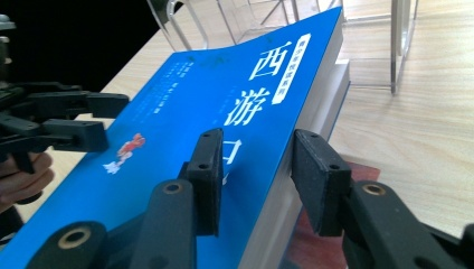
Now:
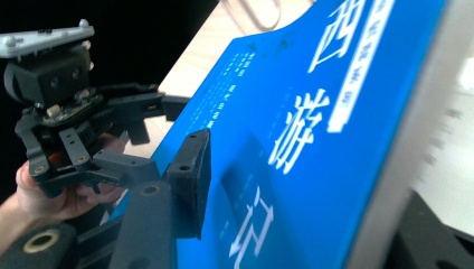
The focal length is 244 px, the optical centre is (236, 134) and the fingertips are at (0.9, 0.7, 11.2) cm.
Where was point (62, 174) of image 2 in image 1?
[8, 140]
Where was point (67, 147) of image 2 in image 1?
[4, 123]
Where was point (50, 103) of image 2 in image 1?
out of view
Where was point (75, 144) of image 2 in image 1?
[11, 120]
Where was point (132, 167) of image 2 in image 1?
[84, 127]
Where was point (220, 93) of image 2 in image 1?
[164, 89]
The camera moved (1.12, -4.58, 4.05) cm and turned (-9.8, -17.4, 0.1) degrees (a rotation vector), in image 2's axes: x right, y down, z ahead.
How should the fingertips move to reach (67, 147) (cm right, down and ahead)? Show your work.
Same point in image 1: (4, 123)
Lens distortion: small
With the camera's turn undone = (4, 123) rotated by (9.8, 17.4, -0.1) degrees = (113, 87)
Shift in y = 87 - 147 = -60 px
Pixels from centre = 87 - 134 = -47 px
Depth = (focal length · move down - pixels from centre · move ahead) / shift = (244 · (-4.58) - (-47) · 4.05) / (-60) = (-1117.52 - (-190.35)) / (-60) = -927.17 / (-60) = 15.5 cm
Right of the camera ≈ -10.9 cm
Down from the camera ≈ 0.9 cm
From the fingertips = (right, down, depth) - fingertips = (-10.9, 0.9, 15.5) - (0.9, 0.7, 11.2) = (-11.8, 0.2, 4.3) cm
Between the fingers? no
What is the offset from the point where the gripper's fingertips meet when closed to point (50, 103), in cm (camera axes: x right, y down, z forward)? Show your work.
Same point in image 1: out of view, so can't triangulate
Estimated depth ≈ 18.5 cm
Right of the camera ≈ -14.3 cm
Down from the camera ≈ -2.3 cm
From the fingertips = (right, down, depth) - fingertips = (-14.3, -2.3, 18.5) - (0.9, 0.7, 11.2) = (-15.2, -3.0, 7.3) cm
Between the fingers? no
